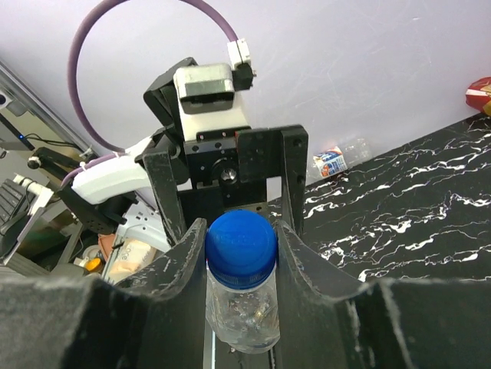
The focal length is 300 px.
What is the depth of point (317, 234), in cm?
72.0
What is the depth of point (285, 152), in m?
0.26
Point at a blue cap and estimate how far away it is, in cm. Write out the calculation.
Pixel: (241, 244)
Edge pixels: (240, 210), (240, 288)
Apparent size = 288 - 210 = 78 px
True size ~ 3.2 cm
Distance from the camera = focal length * true size / apparent size = 300 * 3.2 / 78 = 12.3 cm
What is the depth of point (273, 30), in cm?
63.9
